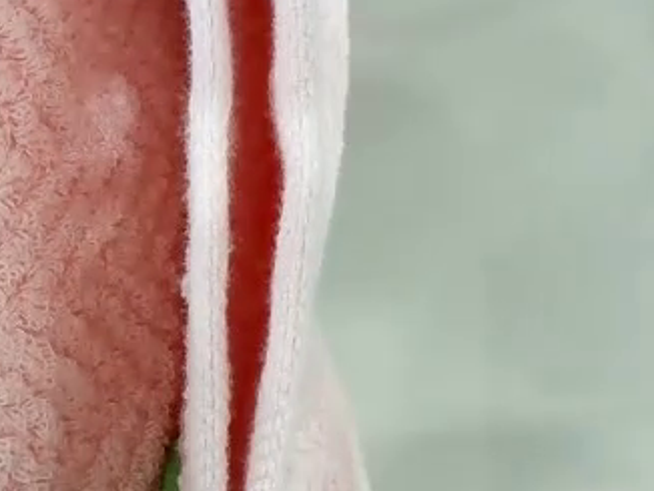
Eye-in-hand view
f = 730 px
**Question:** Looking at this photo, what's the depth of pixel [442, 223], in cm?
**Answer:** Maybe 47.8 cm.

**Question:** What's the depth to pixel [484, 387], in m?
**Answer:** Somewhere near 0.489 m.

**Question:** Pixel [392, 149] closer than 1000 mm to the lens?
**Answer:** Yes

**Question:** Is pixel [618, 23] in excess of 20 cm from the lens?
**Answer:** Yes

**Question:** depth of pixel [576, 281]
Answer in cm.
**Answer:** Looks like 47.3 cm.

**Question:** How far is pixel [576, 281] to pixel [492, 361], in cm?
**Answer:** Roughly 7.9 cm.

